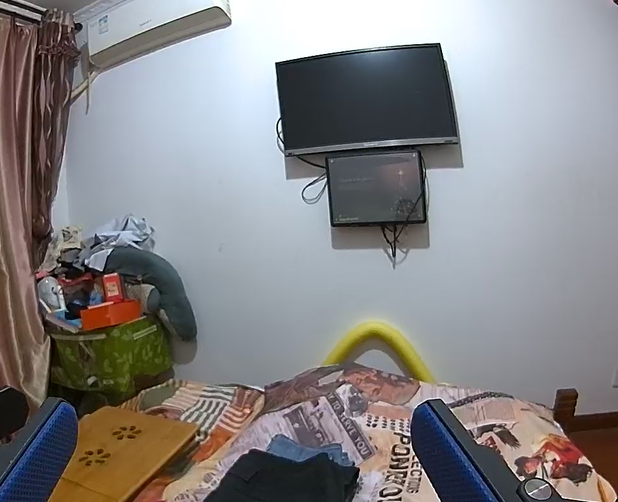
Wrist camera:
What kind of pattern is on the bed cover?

It has a newspaper-style print with lettering and pictures.

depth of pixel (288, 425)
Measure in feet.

2.8 feet

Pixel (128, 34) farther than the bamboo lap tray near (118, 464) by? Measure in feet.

3.3 feet

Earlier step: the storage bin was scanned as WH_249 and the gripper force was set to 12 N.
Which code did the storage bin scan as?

WH_249

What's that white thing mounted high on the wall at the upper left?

It's an air conditioner.

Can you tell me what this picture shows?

A bedroom with a colourful bed in front, two dark screens on a white wall, and a cluttered green box beside the curtains, seen between two blue gripper fingers.

